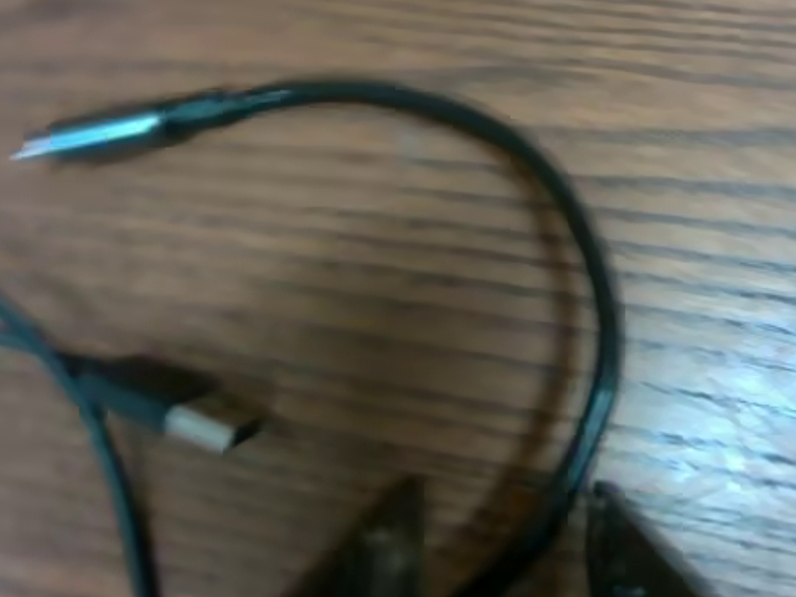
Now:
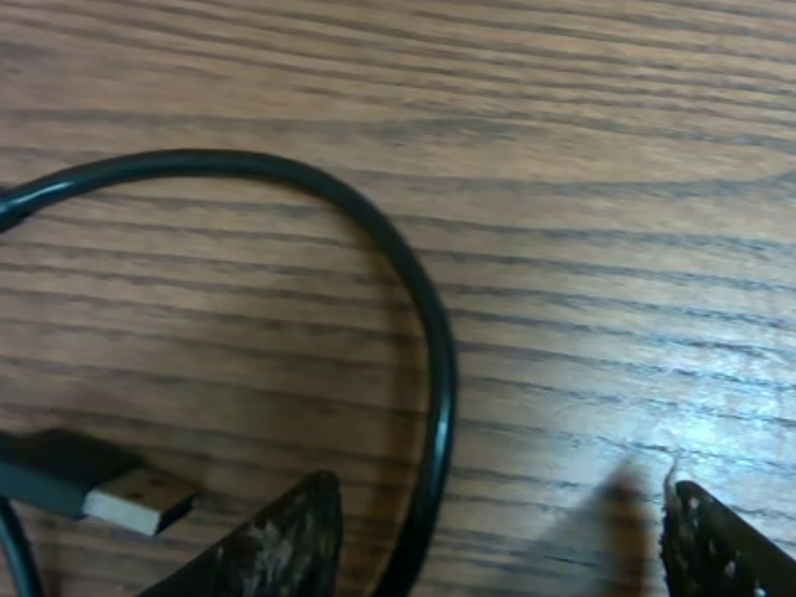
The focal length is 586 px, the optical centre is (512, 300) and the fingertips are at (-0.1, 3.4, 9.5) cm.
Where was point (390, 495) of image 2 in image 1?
[436, 427]
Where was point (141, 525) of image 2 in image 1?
[216, 441]
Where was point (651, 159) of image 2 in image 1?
[708, 107]
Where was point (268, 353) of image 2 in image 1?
[330, 292]
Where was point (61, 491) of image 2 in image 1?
[147, 406]
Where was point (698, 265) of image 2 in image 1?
[753, 215]
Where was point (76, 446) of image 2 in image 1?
[160, 370]
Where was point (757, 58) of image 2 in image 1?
out of view
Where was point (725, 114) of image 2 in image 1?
[789, 60]
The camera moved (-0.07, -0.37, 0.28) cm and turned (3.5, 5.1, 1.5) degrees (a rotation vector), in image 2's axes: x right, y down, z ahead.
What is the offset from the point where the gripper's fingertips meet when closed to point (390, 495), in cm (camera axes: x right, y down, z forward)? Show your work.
In image 1: (436, 427)
Lens distortion: small
Without the rotation = (436, 427) rotated by (-3.5, -5.1, -1.5) degrees = (385, 470)
Shift in y = 470 - 495 = -25 px
Pixels from centre = 470 - 300 = 170 px
Depth = (focal length · move down - pixels from centre · move ahead) / shift = (586 · (-0.37) - 170 · 0.28) / (-25) = (-216.82 - 47.6) / (-25) = -264.42 / (-25) = 10.6 cm
Right of the camera = (x - centre x) · depth / focal length = (390 - 512) · 10.6 / 586 = -2.2 cm
Down from the camera = (y - centre y) · depth / focal length = (495 - 300) · 10.6 / 586 = 3.5 cm
From the fingertips = (right, down, depth) - fingertips = (-2.2, 3.5, 10.6) - (-0.1, 3.4, 9.5) = (-2.1, 0.1, 1.1) cm
Would closing now pinch that exact spot? maybe
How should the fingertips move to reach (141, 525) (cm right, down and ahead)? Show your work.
In image 1: (216, 441)
Lens distortion: small
Without the rotation = (216, 441) rotated by (-3.5, -5.1, -1.5) degrees = (146, 497)
Shift in y = 497 - 525 = -28 px
Pixels from centre = 497 - 300 = 197 px
Depth = (focal length · move down - pixels from centre · move ahead) / shift = (586 · (-0.37) - 197 · 0.28) / (-28) = (-216.82 - 55.16) / (-28) = -271.98 / (-28) = 9.7 cm
Right of the camera = (x - centre x) · depth / focal length = (141 - 512) · 9.7 / 586 = -6.1 cm
Down from the camera = (y - centre y) · depth / focal length = (525 - 300) · 9.7 / 586 = 3.7 cm
From the fingertips = (right, down, depth) - fingertips = (-6.1, 3.7, 9.7) - (-0.1, 3.4, 9.5) = (-6.0, 0.3, 0.2) cm
Would closing now pinch that exact spot? no
